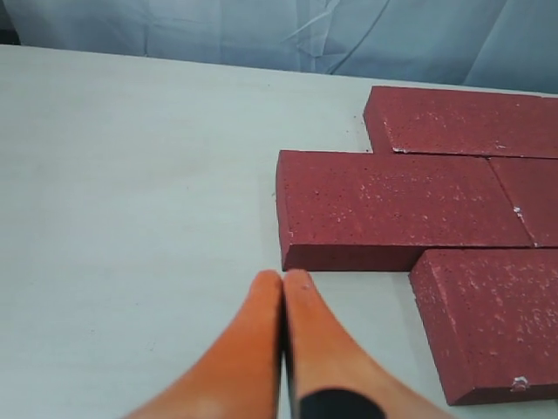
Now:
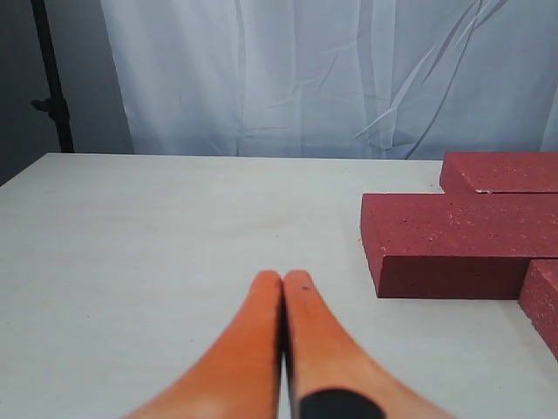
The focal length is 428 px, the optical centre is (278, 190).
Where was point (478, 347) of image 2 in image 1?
[363, 328]
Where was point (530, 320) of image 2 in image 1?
[414, 297]
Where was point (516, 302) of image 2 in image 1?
[407, 274]
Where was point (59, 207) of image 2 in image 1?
out of view
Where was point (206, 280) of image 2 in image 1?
[106, 252]
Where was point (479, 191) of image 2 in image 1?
[395, 150]
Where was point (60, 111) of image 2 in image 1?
out of view
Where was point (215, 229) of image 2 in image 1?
[117, 176]
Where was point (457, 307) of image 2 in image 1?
[353, 282]
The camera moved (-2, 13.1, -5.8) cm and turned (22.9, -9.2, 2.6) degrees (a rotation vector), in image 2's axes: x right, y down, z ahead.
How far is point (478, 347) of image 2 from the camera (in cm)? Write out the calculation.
Match in image 1: (363, 328)
Lens distortion: small
Without the rotation = (363, 328) rotated by (-22.9, 9.2, -2.6) degrees = (485, 568)
Disparity in y = 568 - 347 = 221 px
Pixels from centre = 568 - 190 = 378 px
Depth = (focal length × move down - pixels from centre × move ahead) / disparity = (428 × 13.1 - 378 × (-5.8)) / 221 = (5606.8 - (-2192.4)) / 221 = 7799.2 / 221 = 35.3 cm
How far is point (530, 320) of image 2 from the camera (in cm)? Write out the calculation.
Match in image 1: (414, 297)
Lens distortion: small
Without the rotation = (414, 297) rotated by (-22.9, 9.2, -2.6) degrees = (547, 520)
Disparity in y = 520 - 320 = 200 px
Pixels from centre = 520 - 190 = 330 px
Depth = (focal length × move down - pixels from centre × move ahead) / disparity = (428 × 13.1 - 330 × (-5.8)) / 200 = (5606.8 - (-1914)) / 200 = 7520.8 / 200 = 37.6 cm
